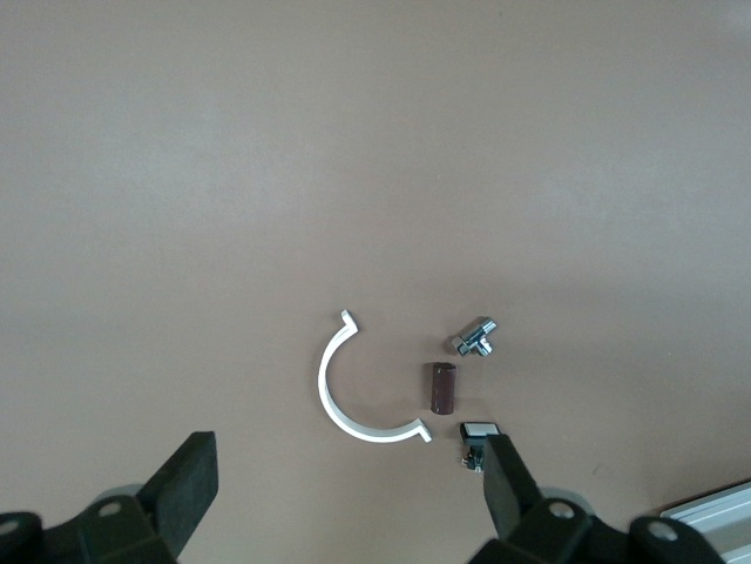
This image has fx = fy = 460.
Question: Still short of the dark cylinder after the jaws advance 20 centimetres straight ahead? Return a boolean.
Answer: true

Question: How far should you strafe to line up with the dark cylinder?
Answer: For the dark cylinder: 9.1 centimetres right.

